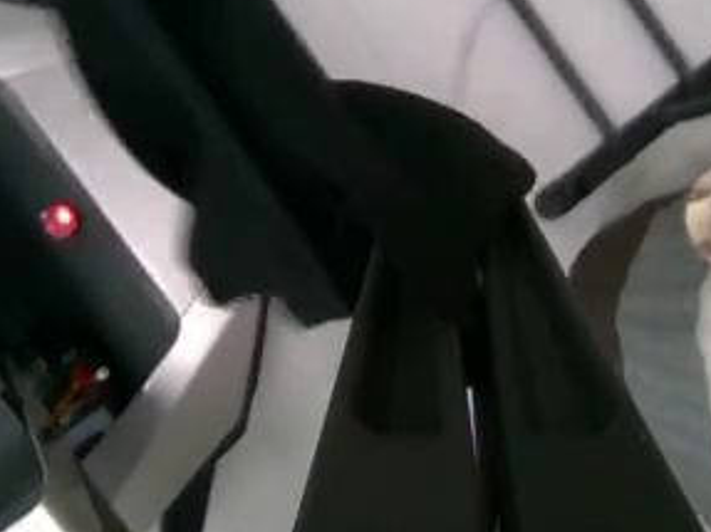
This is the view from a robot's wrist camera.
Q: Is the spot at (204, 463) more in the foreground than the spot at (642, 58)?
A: Yes
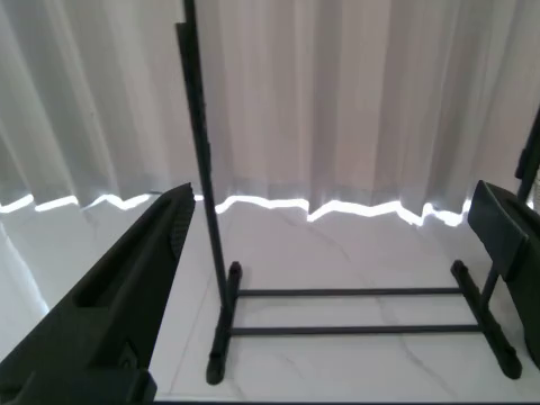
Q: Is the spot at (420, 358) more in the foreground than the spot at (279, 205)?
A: Yes
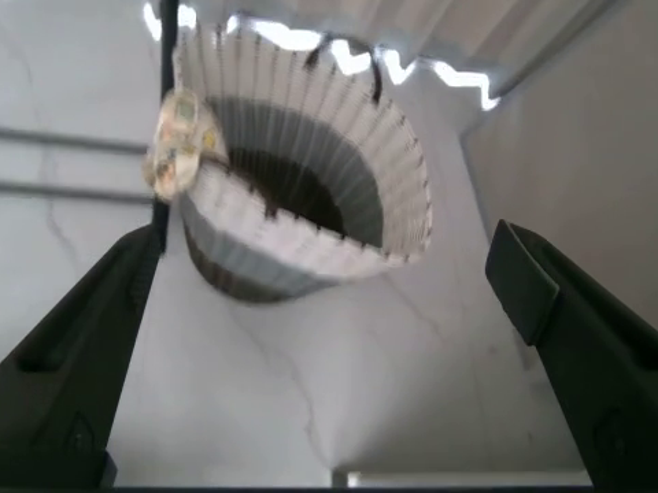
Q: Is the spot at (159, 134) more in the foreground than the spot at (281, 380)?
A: Yes
